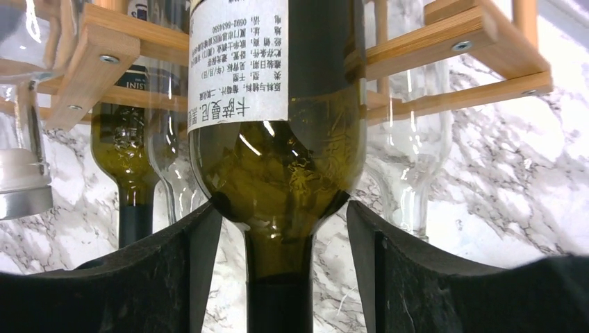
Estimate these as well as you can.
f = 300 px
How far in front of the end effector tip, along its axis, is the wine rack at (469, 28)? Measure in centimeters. 3.2 cm.
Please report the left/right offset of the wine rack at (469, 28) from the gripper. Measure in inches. Right 2.8 in.
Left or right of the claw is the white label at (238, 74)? Left.
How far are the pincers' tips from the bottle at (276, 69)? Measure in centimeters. 7.4 cm.
